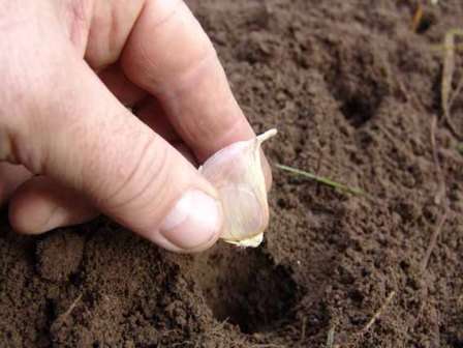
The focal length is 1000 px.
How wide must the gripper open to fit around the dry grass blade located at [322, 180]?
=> 0.002 meters
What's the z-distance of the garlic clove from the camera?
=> 0.269 meters
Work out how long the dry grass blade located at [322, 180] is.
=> 0.029 meters
